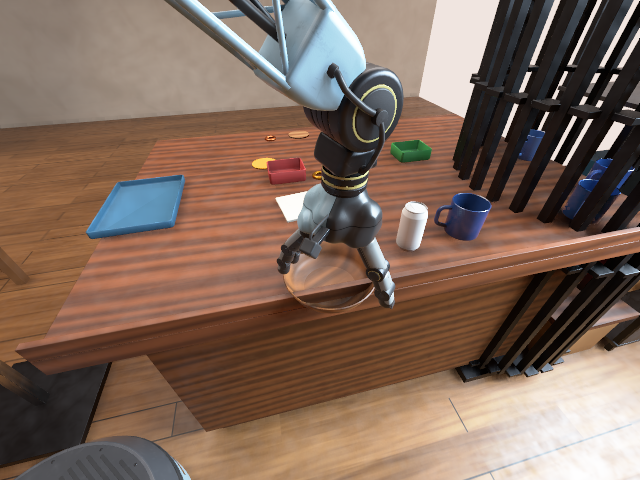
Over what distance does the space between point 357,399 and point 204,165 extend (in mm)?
1173

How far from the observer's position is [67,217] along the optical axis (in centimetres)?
234.3

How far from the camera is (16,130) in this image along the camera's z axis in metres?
4.073

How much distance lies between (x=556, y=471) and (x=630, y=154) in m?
1.117

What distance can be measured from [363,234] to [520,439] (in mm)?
1302

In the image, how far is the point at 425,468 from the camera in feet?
3.427

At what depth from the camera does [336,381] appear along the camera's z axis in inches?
42.47

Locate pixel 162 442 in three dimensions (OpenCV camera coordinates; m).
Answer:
(-0.619, 0.796, 1.118)

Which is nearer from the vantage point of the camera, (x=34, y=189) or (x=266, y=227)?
(x=266, y=227)

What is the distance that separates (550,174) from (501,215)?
0.399 metres

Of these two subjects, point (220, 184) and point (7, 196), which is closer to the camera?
point (220, 184)

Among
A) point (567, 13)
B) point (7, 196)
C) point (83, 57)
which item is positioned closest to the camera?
point (567, 13)

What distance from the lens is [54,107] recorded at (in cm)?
414.2

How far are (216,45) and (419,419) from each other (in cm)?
501.2

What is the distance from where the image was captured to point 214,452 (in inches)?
42.94

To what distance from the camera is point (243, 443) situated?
43.77 inches

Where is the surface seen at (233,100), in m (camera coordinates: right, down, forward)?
(-1.405, -2.265, 4.618)

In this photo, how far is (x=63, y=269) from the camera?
1.873 metres

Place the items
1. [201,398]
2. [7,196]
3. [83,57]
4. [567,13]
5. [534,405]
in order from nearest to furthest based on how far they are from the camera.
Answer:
[567,13]
[201,398]
[534,405]
[7,196]
[83,57]

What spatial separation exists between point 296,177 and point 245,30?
4.290 m

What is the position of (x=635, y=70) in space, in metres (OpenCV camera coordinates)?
(0.633, -0.340, 0.570)

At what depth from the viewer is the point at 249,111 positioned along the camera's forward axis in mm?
4660

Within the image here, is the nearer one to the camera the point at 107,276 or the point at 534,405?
the point at 107,276
